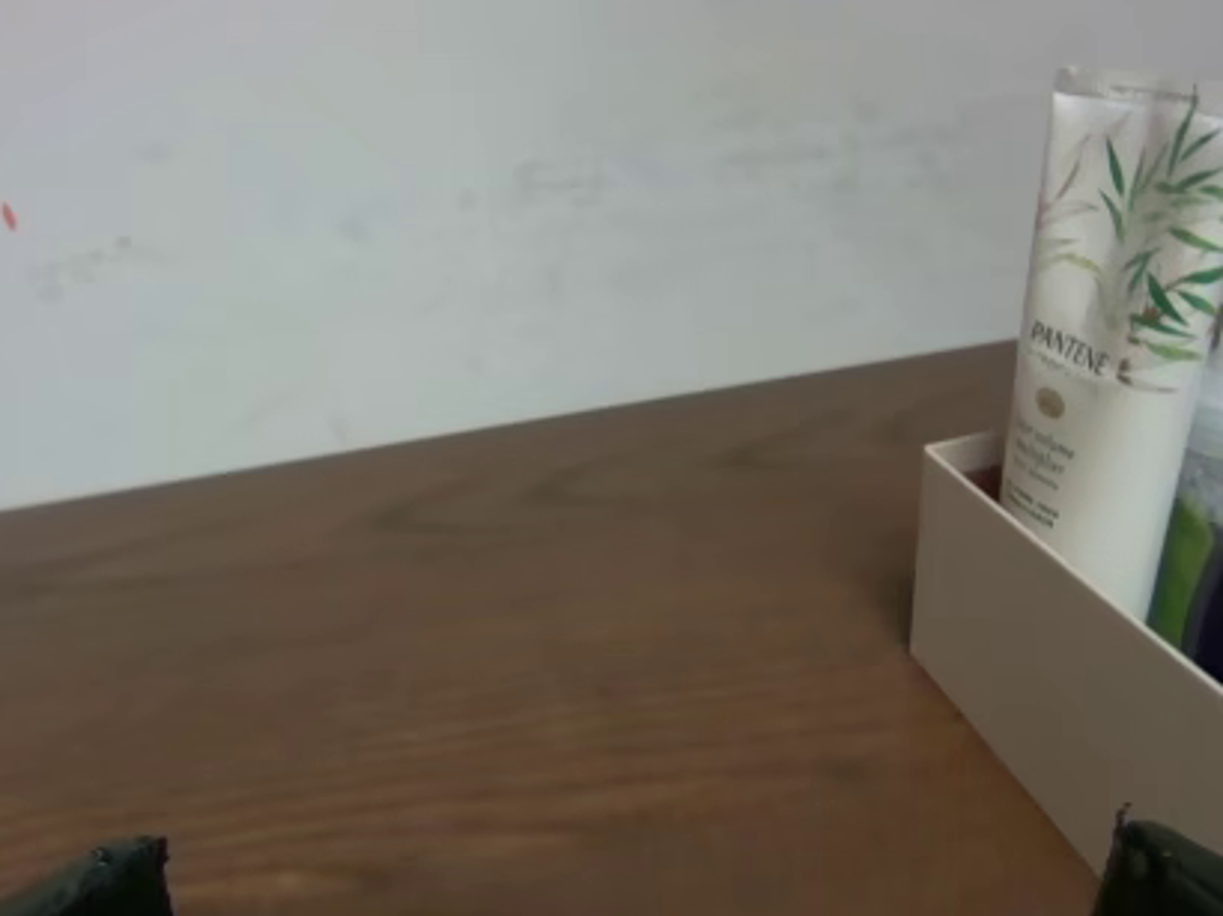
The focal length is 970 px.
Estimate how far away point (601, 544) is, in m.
0.485
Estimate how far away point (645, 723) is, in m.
0.368
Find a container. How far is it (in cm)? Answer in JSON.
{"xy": [1117, 729], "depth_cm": 26.1}
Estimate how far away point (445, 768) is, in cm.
35.8
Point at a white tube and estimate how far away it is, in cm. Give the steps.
Location: (1155, 135)
Endpoints: (1053, 547), (1164, 83)
Size in pixels = √((1164 - 1053)² + (547 - 83)²) = 477 px
Real size ≈ 12.6 cm
Depth = focal length × real size / size in pixels = 970 × 12.6 / 477 = 25.6 cm
